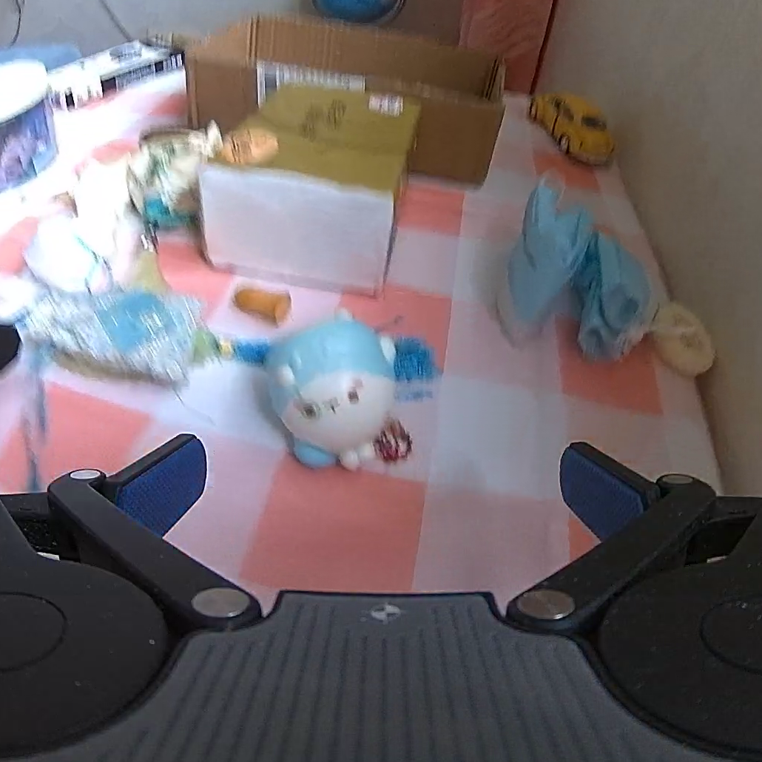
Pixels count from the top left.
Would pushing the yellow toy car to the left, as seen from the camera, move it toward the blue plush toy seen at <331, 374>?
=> Yes
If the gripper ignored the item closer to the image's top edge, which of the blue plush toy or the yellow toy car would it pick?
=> The blue plush toy
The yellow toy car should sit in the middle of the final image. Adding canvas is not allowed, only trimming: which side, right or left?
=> Left
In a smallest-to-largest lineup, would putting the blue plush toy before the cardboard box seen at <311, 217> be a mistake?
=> No
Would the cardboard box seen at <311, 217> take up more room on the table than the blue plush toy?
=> Yes
